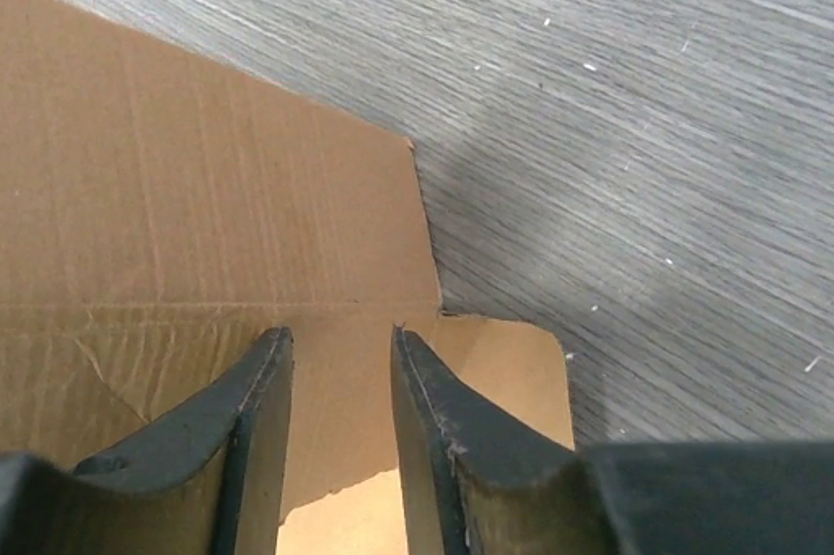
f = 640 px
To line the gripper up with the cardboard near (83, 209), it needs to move 4.5 centimetres left.
